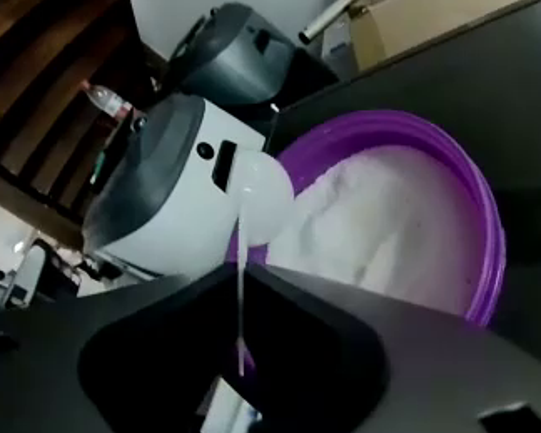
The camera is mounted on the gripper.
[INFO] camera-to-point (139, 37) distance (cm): 127.7
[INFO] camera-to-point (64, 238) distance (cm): 128.6
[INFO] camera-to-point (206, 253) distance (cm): 66.9
